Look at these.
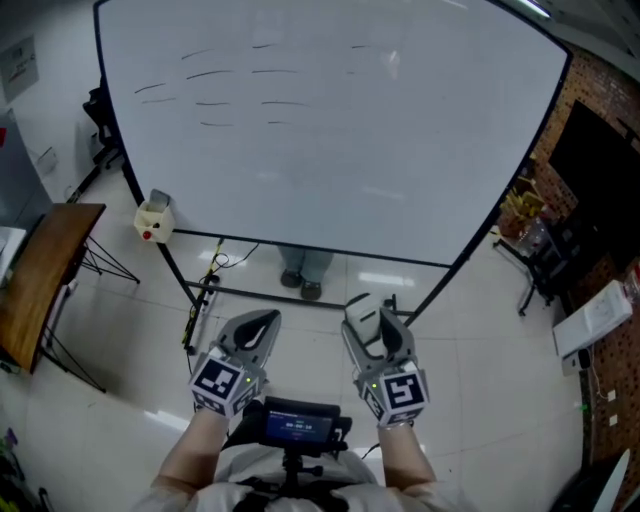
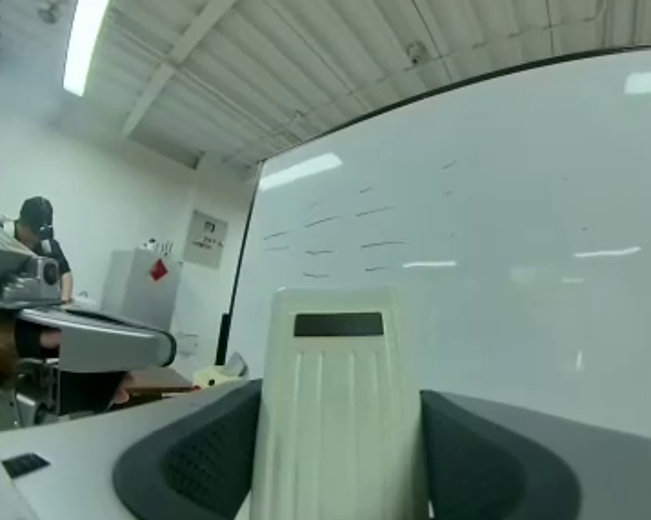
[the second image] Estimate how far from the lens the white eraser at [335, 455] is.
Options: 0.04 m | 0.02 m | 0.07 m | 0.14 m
0.07 m
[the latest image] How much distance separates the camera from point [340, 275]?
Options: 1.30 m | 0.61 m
0.61 m
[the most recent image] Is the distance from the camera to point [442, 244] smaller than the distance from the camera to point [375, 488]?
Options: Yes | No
No
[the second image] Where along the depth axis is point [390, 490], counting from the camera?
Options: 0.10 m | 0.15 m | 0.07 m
0.07 m
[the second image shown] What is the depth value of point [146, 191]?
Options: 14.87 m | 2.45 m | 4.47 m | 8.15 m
2.45 m
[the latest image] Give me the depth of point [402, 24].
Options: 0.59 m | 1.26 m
1.26 m
